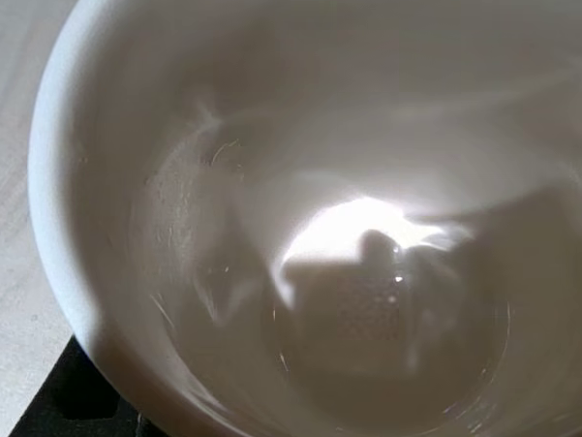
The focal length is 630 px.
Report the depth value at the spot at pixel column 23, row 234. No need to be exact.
about 16 centimetres
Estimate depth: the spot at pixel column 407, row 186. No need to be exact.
about 13 centimetres
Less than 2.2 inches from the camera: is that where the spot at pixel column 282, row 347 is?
nope
